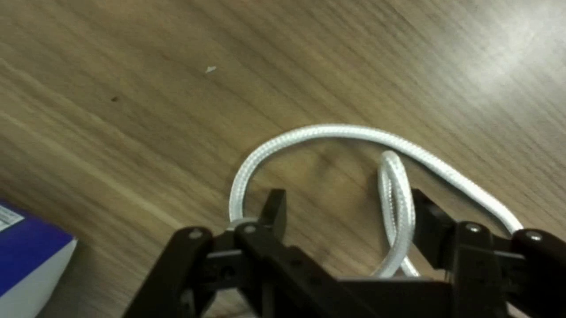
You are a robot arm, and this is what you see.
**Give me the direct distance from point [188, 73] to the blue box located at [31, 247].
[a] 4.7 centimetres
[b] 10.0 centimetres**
b

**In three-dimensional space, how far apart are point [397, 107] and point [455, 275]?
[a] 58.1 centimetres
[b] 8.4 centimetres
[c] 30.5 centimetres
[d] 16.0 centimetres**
b

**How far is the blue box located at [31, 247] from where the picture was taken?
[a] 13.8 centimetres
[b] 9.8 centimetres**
a

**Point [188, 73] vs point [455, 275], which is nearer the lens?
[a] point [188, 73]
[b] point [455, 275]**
b

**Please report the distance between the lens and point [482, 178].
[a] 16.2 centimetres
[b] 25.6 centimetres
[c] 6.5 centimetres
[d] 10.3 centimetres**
a

